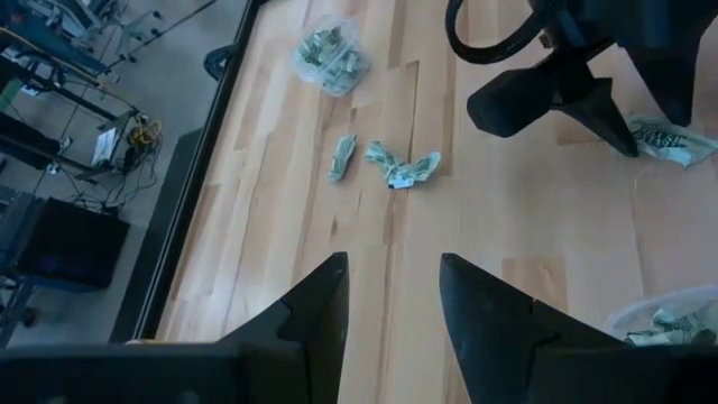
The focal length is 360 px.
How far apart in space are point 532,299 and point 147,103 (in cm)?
373.2

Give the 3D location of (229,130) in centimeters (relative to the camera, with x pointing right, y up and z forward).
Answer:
(-21.4, 12.0, 58.4)

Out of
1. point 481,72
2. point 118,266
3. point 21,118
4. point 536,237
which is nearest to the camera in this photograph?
point 536,237

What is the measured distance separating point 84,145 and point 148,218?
4.961 feet

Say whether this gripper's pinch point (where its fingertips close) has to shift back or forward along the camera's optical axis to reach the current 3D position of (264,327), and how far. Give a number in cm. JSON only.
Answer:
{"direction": "back", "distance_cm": 4.6}

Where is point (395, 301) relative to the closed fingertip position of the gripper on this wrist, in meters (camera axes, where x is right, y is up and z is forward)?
(0.019, -0.065, 0.209)

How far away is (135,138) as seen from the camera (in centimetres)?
287.3

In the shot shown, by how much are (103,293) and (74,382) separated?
289.3 centimetres

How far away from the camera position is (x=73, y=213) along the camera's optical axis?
2253 millimetres

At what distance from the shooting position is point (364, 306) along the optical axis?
0.333 meters

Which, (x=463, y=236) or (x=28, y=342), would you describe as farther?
(x=28, y=342)

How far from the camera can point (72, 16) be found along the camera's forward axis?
11.070ft

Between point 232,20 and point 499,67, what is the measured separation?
10.067 feet

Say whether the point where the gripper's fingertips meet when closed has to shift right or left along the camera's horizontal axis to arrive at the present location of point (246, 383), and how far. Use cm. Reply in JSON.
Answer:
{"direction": "left", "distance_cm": 2.2}

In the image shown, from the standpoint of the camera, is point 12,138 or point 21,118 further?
point 21,118

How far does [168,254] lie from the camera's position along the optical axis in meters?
0.519

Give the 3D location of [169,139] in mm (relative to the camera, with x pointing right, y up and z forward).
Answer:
(-1413, 483, 2652)

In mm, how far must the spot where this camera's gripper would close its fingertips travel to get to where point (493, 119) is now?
154

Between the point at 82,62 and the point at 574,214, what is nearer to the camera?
the point at 574,214

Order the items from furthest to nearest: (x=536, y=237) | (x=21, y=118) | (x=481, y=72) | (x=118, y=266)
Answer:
1. (x=21, y=118)
2. (x=118, y=266)
3. (x=481, y=72)
4. (x=536, y=237)

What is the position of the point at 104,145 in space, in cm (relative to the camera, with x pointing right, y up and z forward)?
(-210.8, 49.2, 294.3)

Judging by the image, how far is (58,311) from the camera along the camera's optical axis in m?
2.596

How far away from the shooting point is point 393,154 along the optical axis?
0.382 m

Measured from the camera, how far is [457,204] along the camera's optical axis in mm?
321

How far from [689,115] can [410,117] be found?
22.7 centimetres

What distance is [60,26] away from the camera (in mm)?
3399

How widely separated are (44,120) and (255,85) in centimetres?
386.6
